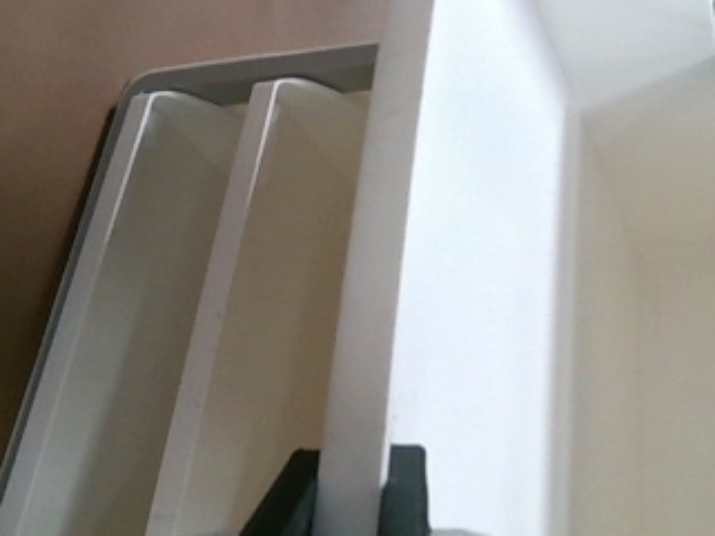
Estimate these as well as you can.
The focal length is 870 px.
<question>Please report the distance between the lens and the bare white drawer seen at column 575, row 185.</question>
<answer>12.6 inches</answer>
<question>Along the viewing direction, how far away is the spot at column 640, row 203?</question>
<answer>13.4 inches</answer>
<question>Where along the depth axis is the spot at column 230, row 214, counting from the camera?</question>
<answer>13.7 inches</answer>
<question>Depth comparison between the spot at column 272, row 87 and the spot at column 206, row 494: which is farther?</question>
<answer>The spot at column 272, row 87</answer>
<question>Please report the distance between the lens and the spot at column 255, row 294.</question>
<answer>13.7 inches</answer>
